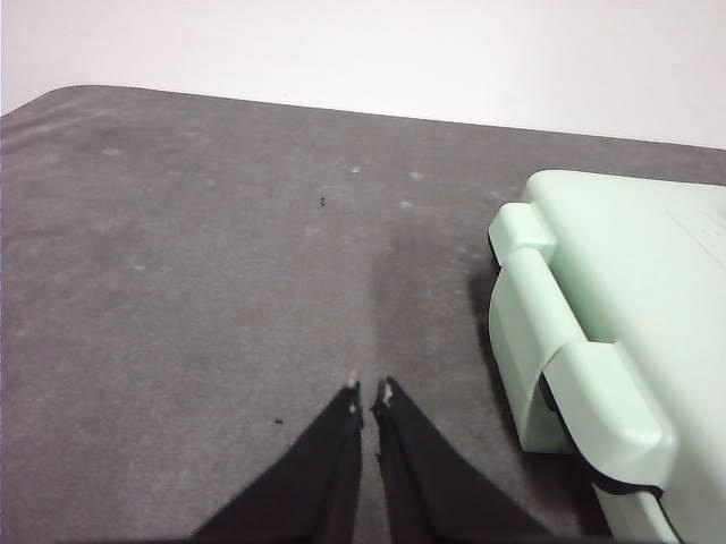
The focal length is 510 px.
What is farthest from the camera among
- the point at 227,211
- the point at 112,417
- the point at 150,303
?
the point at 227,211

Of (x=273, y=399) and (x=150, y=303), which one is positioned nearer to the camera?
(x=273, y=399)

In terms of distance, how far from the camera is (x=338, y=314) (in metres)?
0.33

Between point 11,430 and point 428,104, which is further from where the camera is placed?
point 428,104

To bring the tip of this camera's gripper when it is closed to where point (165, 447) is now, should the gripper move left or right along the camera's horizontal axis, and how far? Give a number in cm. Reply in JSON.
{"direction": "left", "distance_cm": 9.5}

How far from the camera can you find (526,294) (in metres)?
0.25

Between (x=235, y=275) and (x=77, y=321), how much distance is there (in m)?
0.10

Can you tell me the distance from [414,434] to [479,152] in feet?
1.82

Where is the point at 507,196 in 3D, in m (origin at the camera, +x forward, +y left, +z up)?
(0.506, -0.133, 0.075)

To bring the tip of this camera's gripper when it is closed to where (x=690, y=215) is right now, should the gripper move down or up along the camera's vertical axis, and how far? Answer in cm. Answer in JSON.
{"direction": "up", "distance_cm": 6.2}

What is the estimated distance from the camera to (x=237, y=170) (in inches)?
19.22

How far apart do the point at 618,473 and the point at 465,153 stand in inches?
18.55

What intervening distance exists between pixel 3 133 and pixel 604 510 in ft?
1.91

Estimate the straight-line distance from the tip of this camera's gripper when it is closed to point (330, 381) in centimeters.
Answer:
16.1

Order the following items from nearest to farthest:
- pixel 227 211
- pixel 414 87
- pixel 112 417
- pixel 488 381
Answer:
pixel 112 417, pixel 488 381, pixel 227 211, pixel 414 87

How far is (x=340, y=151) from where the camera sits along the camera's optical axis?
56.1cm

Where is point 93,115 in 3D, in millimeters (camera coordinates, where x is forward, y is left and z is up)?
(566, 304, 173)

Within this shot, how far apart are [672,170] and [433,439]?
0.65 m

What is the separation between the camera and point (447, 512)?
0.07 meters

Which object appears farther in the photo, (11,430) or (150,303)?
(150,303)

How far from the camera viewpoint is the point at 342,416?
0.10m

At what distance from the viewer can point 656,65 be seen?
648 mm

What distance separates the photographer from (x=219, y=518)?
0.232 ft

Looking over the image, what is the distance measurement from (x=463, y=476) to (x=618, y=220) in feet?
0.80

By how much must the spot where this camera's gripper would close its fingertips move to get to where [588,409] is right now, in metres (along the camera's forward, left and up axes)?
(0.061, -0.076, -0.019)

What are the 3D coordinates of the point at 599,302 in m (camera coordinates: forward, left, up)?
(0.225, -0.099, -0.013)

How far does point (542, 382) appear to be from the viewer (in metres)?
0.22
